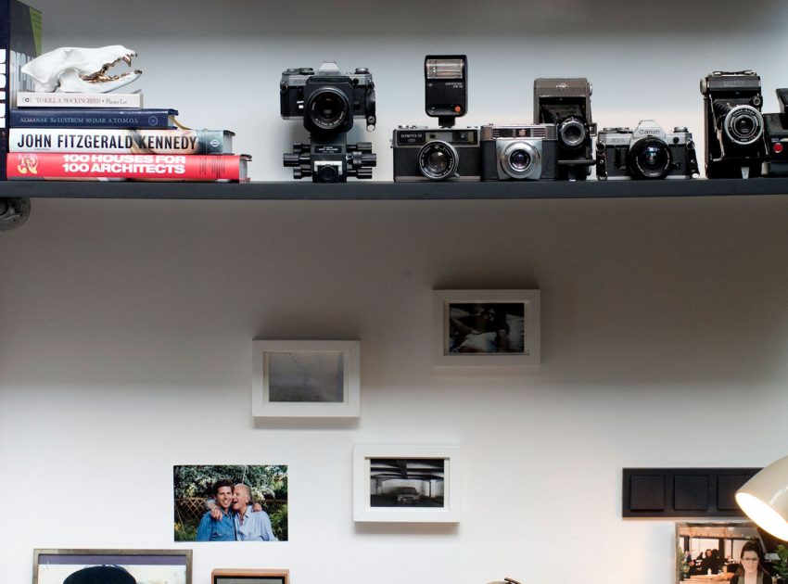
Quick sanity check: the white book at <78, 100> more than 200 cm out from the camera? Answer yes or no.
no
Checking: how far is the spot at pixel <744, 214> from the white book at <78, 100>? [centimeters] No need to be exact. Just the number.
97
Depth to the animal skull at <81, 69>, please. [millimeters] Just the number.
1587
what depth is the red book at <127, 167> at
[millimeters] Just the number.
1536
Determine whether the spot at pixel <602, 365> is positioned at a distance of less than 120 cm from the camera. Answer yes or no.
no
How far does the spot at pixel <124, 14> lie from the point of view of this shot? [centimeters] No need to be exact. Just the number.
174
